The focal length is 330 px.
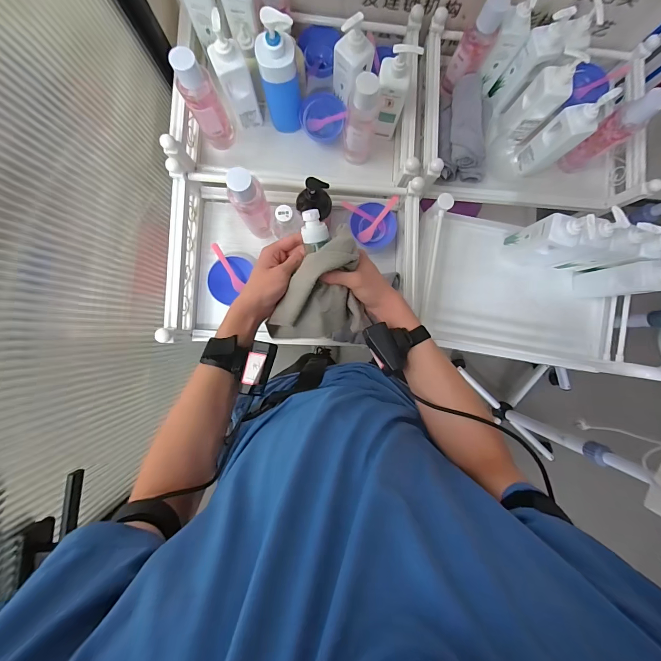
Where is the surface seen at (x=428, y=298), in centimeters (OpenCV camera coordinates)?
(21.1, -7.1, 69.0)

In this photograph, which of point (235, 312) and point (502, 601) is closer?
point (502, 601)

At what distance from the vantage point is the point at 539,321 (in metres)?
0.753

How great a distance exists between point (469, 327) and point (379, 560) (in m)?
0.613

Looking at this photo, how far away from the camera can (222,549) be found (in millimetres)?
246

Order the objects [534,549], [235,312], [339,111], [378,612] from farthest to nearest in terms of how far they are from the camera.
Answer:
[339,111] → [235,312] → [534,549] → [378,612]

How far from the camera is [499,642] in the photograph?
0.179 meters

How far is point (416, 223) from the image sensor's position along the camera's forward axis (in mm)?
650

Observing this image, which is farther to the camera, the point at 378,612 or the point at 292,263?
the point at 292,263

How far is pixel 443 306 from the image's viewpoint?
74.4 cm

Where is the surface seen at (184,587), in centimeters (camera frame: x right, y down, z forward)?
(-8.9, 15.8, 22.0)

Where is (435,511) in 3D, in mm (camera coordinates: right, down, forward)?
(85, 143, 268)

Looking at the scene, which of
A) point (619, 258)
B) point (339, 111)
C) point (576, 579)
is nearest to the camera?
point (576, 579)

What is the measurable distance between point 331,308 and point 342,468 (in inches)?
9.06

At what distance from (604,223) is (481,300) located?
26.8 cm

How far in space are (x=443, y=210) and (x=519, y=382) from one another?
106.5cm

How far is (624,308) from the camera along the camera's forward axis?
67.0 centimetres

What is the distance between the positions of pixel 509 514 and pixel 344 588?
16.7 centimetres

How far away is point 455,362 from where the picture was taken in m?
1.367

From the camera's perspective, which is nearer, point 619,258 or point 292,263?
point 292,263

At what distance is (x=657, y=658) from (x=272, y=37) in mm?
777

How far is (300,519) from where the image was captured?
9.67 inches

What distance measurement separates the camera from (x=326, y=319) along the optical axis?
0.475m
